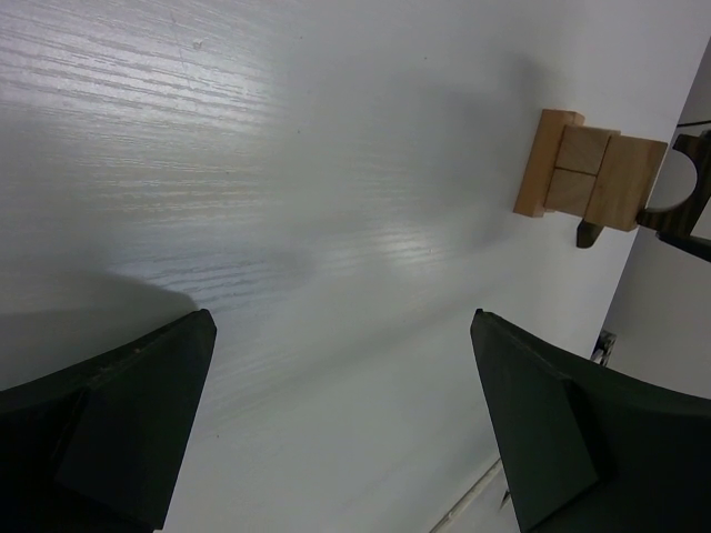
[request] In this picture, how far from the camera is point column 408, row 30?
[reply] ~7 in
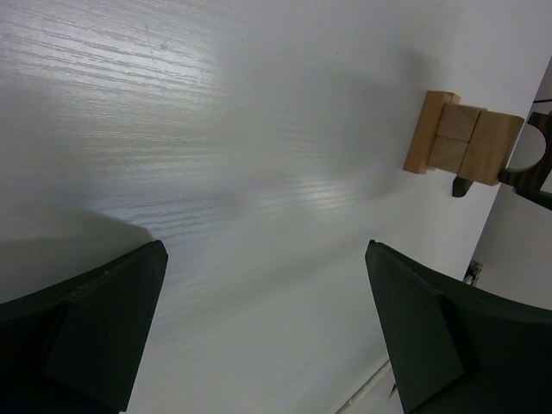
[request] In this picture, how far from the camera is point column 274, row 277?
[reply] ~9 in
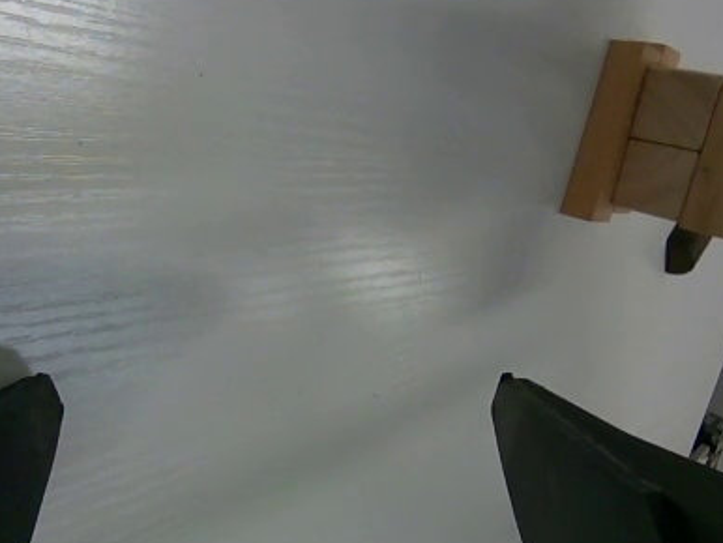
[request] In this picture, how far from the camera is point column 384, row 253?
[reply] ~9 in
